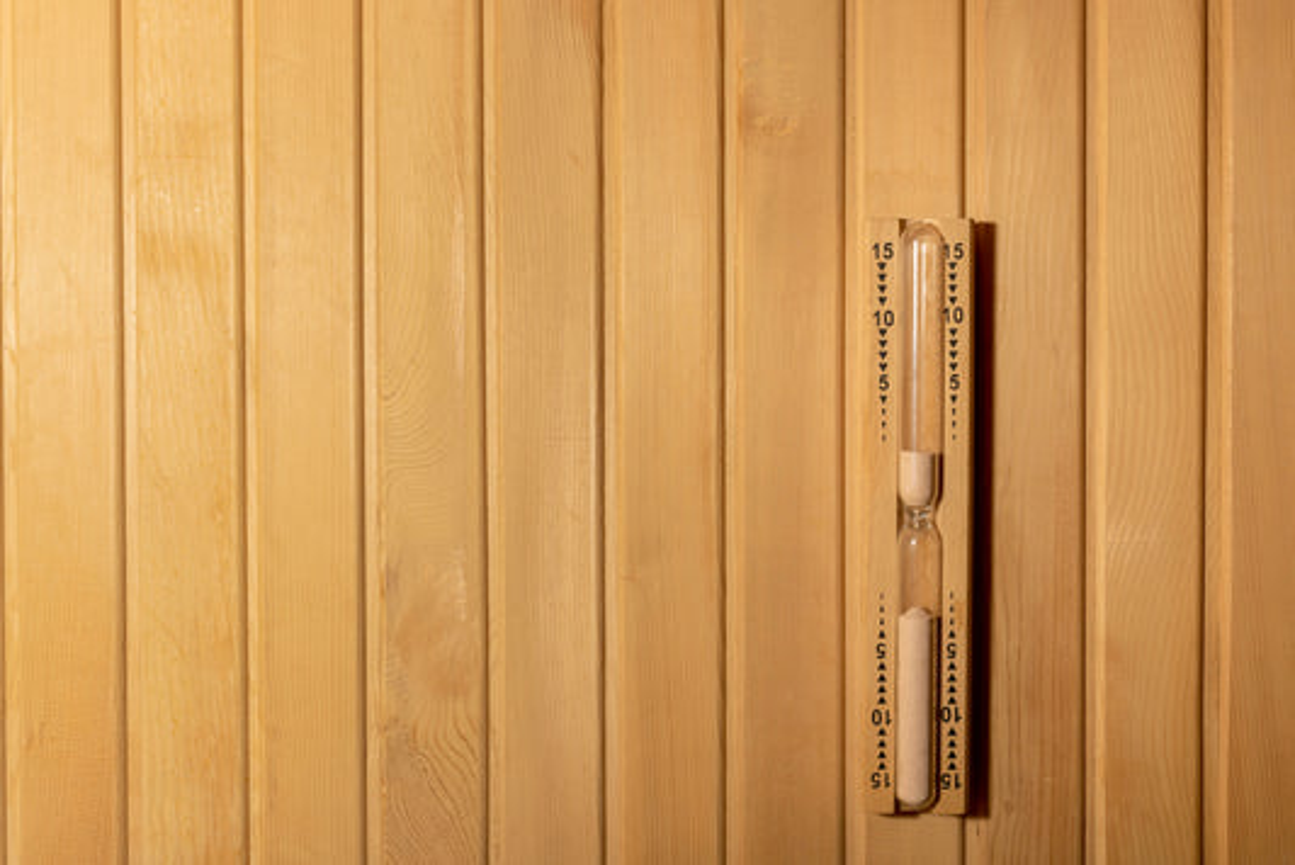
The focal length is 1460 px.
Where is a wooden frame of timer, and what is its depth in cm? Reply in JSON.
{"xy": [888, 511], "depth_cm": 70.9}
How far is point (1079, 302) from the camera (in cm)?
71.9
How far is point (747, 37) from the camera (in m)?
0.724
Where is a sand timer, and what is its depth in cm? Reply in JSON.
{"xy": [914, 513], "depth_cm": 70.9}
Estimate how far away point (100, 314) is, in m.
0.720
